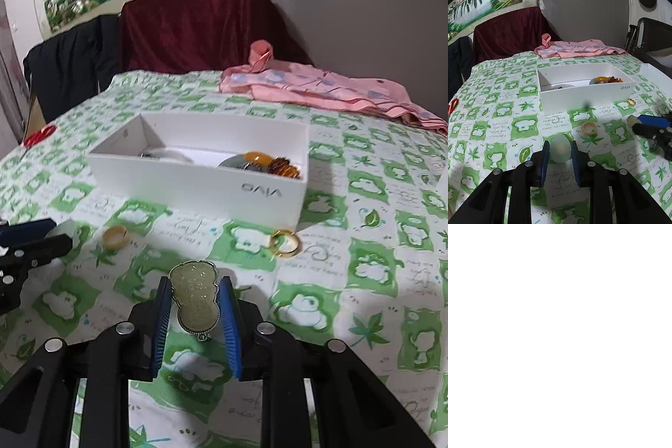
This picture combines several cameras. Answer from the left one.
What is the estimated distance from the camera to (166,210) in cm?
18.7

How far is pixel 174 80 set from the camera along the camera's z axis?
0.500 metres

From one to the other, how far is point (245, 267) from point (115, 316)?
8.8 centimetres

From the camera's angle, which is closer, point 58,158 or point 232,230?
point 232,230

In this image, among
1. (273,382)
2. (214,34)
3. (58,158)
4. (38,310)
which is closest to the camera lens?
(273,382)

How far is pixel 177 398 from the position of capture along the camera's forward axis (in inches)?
3.66

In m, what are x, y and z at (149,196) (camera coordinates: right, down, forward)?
(-0.063, -0.023, 0.192)

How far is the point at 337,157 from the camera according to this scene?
234 millimetres

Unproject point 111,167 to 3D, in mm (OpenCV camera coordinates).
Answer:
(-95, -49, 179)

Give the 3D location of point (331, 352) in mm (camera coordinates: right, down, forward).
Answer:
(37, 42, 63)

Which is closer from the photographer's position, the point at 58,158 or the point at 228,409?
the point at 228,409

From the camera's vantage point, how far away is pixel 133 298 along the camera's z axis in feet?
0.438

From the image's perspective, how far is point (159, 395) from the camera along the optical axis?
93 millimetres

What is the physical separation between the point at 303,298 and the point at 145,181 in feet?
0.469

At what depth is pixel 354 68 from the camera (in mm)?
541

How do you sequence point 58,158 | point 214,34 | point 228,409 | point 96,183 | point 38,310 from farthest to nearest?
1. point 214,34
2. point 58,158
3. point 96,183
4. point 38,310
5. point 228,409

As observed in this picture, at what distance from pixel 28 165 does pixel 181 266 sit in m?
0.352

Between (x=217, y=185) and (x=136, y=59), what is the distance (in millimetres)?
696

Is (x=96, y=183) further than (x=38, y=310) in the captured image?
Yes

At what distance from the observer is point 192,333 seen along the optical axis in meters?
0.112

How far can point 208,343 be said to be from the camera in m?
0.115

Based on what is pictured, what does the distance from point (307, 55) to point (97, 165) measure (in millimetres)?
732

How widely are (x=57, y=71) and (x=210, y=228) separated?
3.431ft
